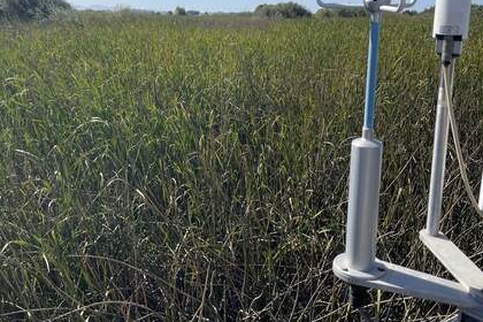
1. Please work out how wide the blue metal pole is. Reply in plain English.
It's about 0.019 m across.
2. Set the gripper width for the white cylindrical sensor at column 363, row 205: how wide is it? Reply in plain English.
Around 0.060 m across.
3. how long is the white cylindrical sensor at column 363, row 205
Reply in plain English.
That's around 0.269 m.
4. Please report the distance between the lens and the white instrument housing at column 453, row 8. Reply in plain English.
Roughly 1.052 m from the viewpoint.
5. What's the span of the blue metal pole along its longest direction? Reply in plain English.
My estimate is 0.221 m.
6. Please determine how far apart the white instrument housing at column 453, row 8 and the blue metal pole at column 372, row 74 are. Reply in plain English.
It's about 0.211 m.
